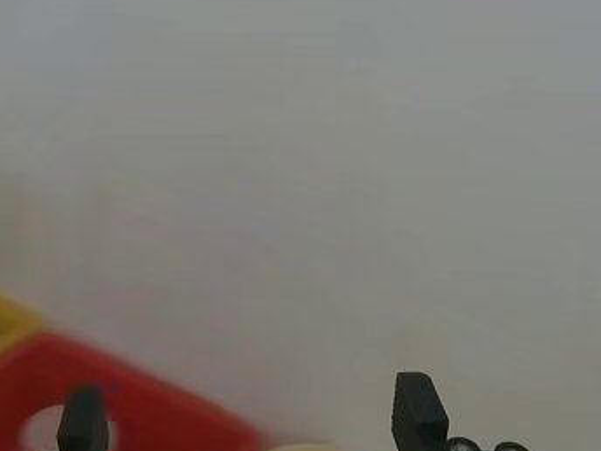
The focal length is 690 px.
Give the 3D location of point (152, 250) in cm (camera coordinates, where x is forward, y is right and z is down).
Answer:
(43.7, -9.6, 1.6)

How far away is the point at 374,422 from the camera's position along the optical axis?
413mm

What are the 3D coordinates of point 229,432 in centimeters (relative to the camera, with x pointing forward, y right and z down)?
(41.7, -4.4, 12.8)

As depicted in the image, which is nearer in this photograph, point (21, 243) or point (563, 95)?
point (563, 95)

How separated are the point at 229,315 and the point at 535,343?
17.7cm

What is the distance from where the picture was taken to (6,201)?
0.471 meters

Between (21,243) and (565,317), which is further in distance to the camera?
(21,243)

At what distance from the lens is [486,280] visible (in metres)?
0.368

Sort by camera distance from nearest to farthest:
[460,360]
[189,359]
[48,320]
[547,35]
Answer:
[547,35]
[460,360]
[189,359]
[48,320]

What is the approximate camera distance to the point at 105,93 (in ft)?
1.370

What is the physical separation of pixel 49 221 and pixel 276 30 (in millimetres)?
210

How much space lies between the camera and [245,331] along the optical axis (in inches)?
16.85

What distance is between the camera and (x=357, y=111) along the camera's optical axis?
0.366 meters

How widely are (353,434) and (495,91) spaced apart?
0.215 m

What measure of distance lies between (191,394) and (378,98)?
0.723ft

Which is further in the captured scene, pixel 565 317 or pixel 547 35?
pixel 565 317

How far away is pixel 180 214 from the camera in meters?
0.422

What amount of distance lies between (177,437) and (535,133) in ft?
0.914

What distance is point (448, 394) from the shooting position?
0.392 metres

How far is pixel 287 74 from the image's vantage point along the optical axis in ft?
1.224

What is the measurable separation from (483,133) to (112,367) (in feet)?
0.892

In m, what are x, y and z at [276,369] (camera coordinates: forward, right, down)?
(0.427, -0.015, 0.090)

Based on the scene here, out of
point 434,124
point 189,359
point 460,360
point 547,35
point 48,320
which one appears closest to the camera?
point 547,35
